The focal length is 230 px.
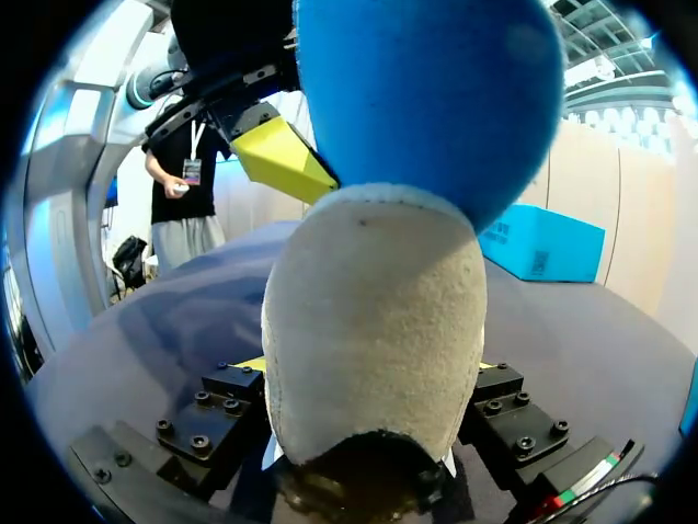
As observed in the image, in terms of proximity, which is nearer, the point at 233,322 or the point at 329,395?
the point at 329,395

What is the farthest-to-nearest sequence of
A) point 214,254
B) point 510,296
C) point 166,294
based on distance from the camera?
point 214,254 → point 510,296 → point 166,294

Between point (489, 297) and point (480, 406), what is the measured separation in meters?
0.27

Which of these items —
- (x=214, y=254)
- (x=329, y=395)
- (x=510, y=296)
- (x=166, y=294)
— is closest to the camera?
(x=329, y=395)

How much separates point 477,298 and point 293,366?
0.05 metres

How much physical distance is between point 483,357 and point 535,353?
0.06 m

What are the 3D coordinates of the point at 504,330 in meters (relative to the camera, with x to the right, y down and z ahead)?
(0.165, 0.073, 0.198)

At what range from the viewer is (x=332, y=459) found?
0.145 ft

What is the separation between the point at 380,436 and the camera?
0.143 feet

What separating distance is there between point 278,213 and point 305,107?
99.9 cm

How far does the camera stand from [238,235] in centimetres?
198.7

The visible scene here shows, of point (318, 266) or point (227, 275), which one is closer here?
point (318, 266)

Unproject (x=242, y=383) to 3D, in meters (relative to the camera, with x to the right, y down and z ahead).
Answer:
(-0.040, 0.044, 0.069)

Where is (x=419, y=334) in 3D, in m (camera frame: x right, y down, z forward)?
(0.015, 0.016, 0.048)

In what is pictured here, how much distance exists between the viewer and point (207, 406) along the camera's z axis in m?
0.06

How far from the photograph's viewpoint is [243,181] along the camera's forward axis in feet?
6.08

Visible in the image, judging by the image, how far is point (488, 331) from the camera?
0.653 ft

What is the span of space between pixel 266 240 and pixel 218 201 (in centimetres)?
177.7

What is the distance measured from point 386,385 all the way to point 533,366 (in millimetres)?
188

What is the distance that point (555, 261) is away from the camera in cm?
32.2

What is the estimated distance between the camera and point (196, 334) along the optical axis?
0.18 m

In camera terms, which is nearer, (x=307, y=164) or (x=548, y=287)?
(x=307, y=164)

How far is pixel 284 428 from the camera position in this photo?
0.05 m
